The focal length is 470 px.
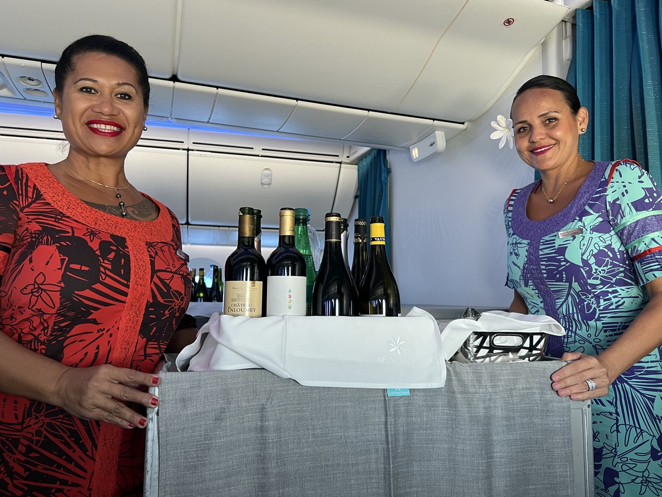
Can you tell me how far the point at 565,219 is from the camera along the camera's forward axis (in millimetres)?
1091

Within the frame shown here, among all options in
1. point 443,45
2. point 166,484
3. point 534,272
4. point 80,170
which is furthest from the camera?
point 443,45

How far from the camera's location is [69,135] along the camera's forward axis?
3.12 feet

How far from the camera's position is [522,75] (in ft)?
6.64

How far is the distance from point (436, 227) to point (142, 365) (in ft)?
6.69

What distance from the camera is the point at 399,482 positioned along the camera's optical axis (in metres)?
0.65

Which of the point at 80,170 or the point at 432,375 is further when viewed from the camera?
the point at 80,170

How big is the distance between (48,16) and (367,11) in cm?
106

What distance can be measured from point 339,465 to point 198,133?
10.1 ft

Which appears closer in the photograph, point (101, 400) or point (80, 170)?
point (101, 400)

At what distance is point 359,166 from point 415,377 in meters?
3.11

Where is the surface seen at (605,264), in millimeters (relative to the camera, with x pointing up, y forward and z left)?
(-36, 1033, -599)

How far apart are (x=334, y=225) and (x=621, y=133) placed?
1216 mm

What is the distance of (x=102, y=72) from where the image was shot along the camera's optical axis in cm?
93

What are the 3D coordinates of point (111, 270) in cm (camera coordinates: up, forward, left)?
(-4, 85, 39)

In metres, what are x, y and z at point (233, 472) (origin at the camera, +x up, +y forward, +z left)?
(-0.29, 0.60, 0.12)

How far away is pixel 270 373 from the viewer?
626mm

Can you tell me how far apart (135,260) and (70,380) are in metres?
0.28

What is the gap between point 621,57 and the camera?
1.53m

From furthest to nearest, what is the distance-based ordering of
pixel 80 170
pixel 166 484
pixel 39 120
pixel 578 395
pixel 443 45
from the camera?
pixel 39 120
pixel 443 45
pixel 80 170
pixel 578 395
pixel 166 484

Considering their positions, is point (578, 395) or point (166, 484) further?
point (578, 395)

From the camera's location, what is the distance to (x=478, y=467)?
0.68 metres

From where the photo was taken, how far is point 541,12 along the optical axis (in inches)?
66.3
